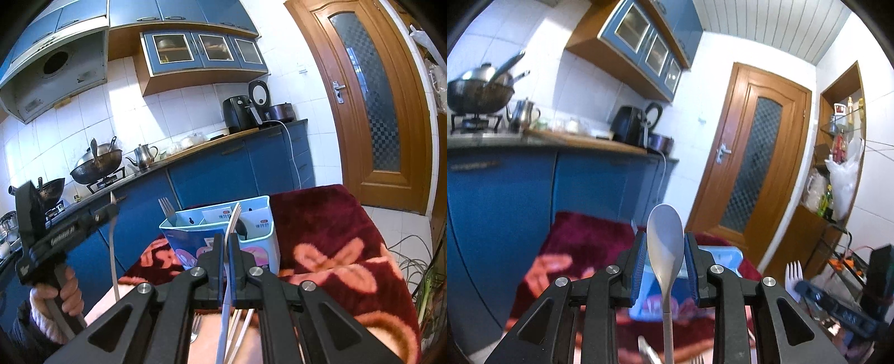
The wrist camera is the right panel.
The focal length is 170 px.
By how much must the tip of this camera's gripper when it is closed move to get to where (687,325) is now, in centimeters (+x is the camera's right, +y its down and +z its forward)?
(3.6, 18.9, 9.4)

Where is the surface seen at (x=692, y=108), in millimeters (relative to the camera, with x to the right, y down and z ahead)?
(245, -782, 1496)

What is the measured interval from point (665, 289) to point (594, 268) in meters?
0.26

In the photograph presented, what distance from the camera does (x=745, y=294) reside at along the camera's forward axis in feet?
0.21

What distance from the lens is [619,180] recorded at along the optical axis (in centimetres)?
85.7

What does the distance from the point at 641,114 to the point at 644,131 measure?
0.445 feet

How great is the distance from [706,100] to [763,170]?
2.734ft

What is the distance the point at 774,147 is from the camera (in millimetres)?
1286

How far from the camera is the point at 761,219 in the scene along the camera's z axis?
4.611 ft

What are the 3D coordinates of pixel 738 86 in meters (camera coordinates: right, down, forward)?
(0.677, -0.983, 1.296)

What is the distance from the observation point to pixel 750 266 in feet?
1.48

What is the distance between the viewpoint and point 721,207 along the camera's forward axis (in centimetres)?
150.9

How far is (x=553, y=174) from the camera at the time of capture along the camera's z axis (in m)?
0.47

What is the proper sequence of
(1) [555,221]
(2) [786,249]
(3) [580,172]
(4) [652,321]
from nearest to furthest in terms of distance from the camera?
(4) [652,321]
(1) [555,221]
(3) [580,172]
(2) [786,249]

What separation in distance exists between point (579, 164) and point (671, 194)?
1168 millimetres

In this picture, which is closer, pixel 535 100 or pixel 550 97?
pixel 535 100

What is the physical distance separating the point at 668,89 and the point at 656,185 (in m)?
0.86

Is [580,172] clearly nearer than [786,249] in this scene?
Yes

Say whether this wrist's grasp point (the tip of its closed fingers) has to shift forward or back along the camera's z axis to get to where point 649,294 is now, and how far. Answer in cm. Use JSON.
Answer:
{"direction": "forward", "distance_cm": 7.0}

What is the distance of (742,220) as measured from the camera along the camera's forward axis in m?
1.48

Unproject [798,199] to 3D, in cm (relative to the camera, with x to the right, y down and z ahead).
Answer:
(116.1, 7.2, 119.2)

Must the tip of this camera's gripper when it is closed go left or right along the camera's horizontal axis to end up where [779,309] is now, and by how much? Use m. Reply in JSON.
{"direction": "right", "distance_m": 0.046}

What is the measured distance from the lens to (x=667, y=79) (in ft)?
4.13

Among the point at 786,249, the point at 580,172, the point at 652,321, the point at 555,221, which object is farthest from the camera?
the point at 786,249

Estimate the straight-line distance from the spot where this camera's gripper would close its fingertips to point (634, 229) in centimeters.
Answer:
39.0

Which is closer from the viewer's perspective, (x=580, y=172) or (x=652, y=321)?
(x=652, y=321)

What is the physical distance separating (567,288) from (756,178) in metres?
1.58
